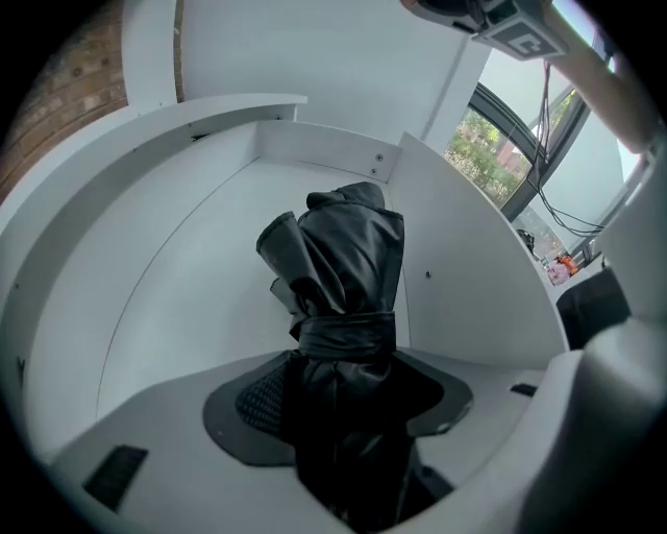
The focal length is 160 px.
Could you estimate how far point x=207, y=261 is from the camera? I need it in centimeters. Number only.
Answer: 14.2
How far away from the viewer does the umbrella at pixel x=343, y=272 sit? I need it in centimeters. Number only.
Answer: 8.4
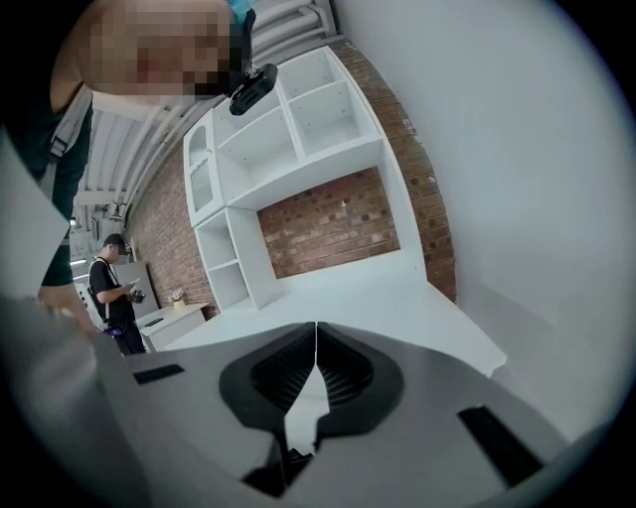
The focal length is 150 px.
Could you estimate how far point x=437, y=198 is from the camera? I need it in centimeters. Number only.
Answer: 63.7
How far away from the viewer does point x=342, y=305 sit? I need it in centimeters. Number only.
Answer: 48.5
